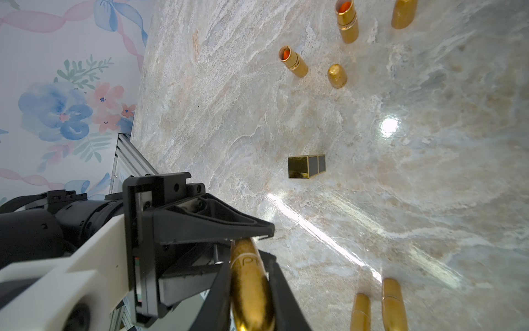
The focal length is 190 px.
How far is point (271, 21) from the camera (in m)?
0.28
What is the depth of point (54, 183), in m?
0.54
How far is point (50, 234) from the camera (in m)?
0.14
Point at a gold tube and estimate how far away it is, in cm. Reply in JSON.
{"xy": [252, 305], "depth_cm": 6.9}
